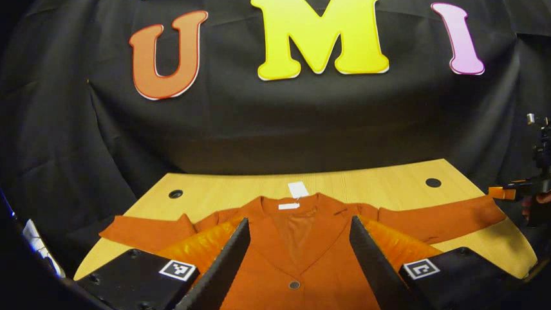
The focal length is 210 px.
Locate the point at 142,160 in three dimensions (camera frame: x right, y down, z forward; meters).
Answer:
(-0.555, 0.041, 0.730)

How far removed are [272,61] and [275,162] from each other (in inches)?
13.18

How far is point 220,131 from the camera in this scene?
0.583m

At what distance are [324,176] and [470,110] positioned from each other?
0.551m

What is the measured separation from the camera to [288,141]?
0.571 m

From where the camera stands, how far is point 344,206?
466 mm

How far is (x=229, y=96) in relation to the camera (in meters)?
0.523

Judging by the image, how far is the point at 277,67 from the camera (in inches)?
18.44

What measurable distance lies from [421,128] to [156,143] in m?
0.883

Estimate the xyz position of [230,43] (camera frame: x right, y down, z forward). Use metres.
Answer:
(-0.132, -0.329, 0.464)

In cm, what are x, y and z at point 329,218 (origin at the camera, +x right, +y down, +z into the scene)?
(11.7, 16.8, 43.7)

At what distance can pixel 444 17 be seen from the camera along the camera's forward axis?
0.972ft

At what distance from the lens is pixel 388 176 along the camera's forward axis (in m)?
0.544

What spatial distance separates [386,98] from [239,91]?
387mm

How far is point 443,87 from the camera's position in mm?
402

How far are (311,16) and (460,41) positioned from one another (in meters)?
0.450

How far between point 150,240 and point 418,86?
841mm

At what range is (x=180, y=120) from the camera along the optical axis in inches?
22.93

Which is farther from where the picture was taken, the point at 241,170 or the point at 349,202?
the point at 241,170

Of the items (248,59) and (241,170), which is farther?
(241,170)
